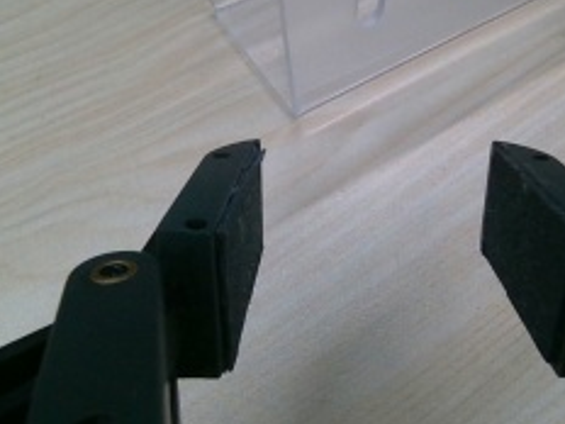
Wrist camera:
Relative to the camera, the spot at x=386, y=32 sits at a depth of 16 centimetres.
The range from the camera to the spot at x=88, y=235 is 16 centimetres.
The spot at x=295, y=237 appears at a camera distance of 16 centimetres.
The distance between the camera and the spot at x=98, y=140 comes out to 18 centimetres.
